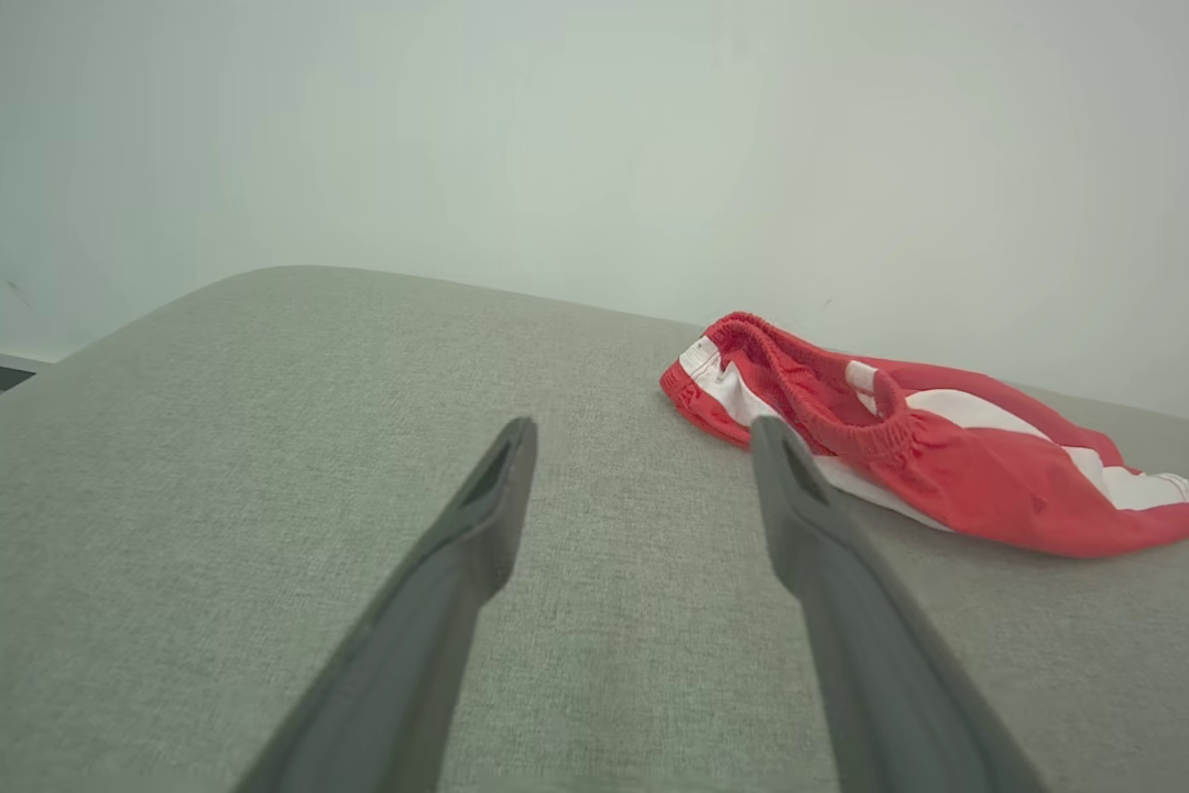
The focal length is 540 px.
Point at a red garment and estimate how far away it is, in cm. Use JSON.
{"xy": [927, 436], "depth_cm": 26.7}
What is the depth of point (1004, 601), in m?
0.256
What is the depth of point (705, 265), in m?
0.647
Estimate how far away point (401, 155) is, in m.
0.587
